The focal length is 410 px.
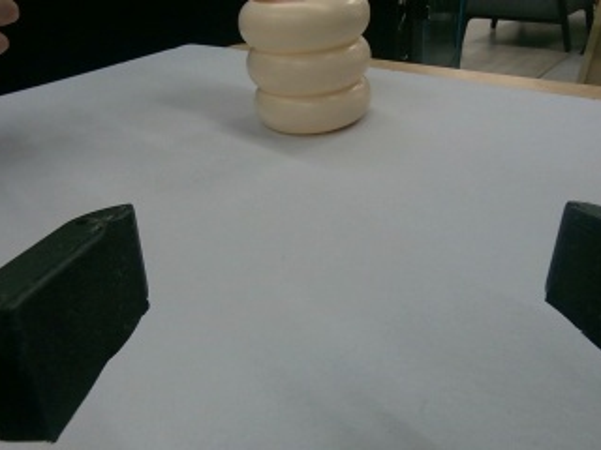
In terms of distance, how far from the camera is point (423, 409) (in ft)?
0.460

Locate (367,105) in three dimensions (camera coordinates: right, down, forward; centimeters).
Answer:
(5.7, -10.1, 34.5)

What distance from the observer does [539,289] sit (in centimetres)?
17.7

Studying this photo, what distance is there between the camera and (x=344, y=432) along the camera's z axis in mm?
138

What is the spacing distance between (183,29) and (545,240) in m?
0.882

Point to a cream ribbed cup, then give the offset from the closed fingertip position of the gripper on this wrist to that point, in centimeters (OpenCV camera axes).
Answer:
(303, 64), offset (-1.1, -12.6, 19.1)

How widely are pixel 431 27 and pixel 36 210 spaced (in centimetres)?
165.3

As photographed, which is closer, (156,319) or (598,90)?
(156,319)

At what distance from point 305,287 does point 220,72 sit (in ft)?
1.386

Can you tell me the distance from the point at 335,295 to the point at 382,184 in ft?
0.338

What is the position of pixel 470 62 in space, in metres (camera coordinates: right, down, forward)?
(1.160, -1.108, 2.727)

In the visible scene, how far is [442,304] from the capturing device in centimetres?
17.7

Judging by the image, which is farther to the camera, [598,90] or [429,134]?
[598,90]

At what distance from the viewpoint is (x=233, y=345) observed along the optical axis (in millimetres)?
173

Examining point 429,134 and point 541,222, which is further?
point 429,134

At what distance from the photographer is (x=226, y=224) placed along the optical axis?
0.816 ft

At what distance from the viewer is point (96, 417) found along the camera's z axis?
154 mm

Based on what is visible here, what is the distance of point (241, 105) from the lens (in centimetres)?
41.8
